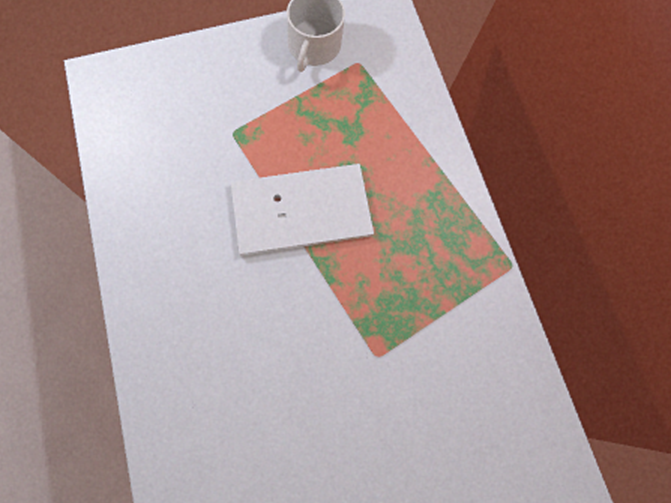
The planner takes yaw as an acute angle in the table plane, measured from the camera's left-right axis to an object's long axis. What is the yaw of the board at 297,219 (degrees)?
10
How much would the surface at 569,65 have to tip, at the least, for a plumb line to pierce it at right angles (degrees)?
90
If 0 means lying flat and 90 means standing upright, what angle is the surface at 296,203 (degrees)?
0
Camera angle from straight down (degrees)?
14
